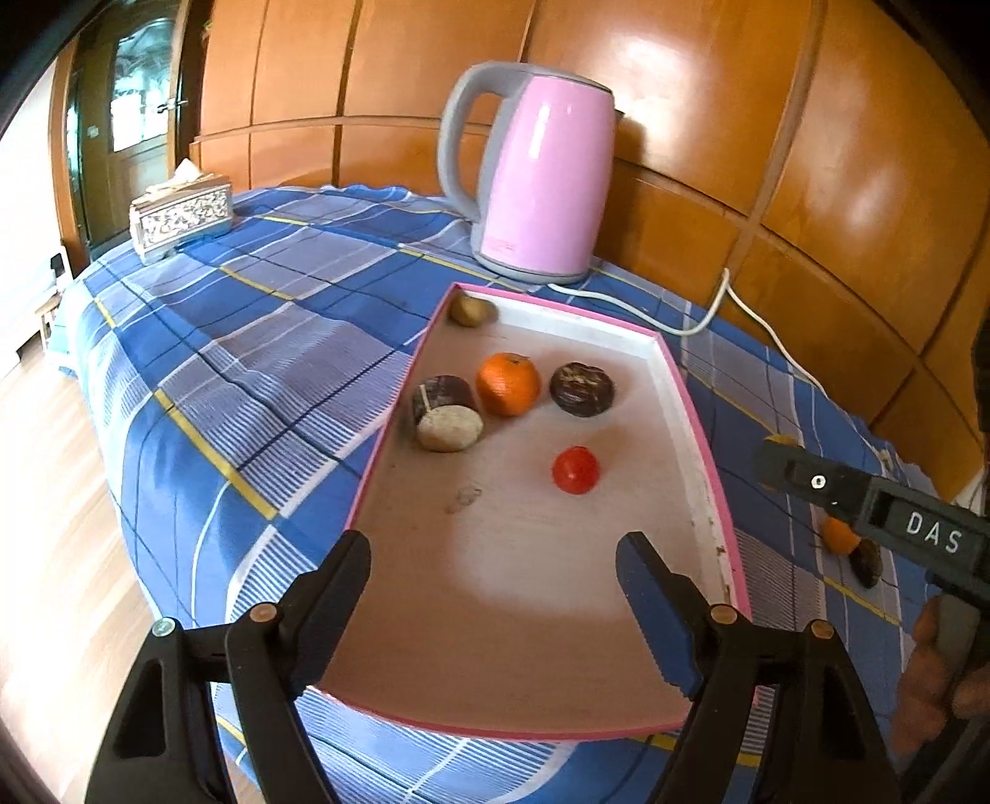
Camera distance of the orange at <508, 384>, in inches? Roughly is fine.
Depth: 9 in.
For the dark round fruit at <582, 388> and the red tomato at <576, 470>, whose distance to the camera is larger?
My answer is the dark round fruit.
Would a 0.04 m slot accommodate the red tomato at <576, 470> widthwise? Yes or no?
Yes
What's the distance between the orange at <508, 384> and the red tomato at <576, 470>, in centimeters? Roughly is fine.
It comes to 6 cm.
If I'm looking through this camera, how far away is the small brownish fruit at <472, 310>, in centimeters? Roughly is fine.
Looks like 29 cm.
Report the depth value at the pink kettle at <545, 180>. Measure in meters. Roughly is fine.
That's 0.31 m.
